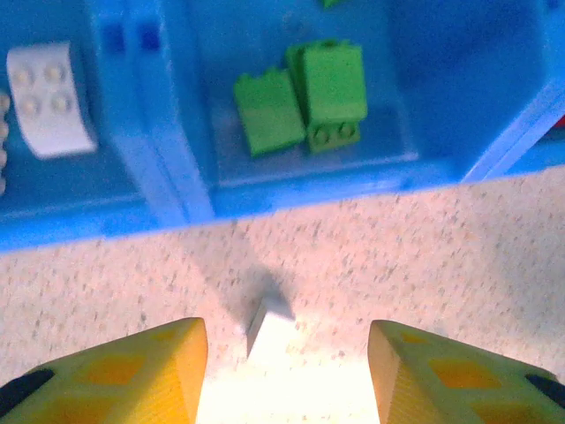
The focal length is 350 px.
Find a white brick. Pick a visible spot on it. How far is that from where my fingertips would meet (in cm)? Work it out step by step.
Where the fingertips would meet: at (287, 337), depth ~ 9.3 cm
White brick: at (48, 97), depth ~ 18.5 cm
Ahead = object depth - fingertip depth = 18.5 - 9.3 = 9.2 cm
Right of the fingertips ~ -12.9 cm
Down from the fingertips ~ -9.6 cm
Straight-line distance = sqrt(ahead**2 + right**2 + down**2) = sqrt(9.2**2 + (-12.9)**2 + (-9.6)**2) = 18.5 cm
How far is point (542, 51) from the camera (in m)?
0.124
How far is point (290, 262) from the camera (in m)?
0.231
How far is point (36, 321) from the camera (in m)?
0.215
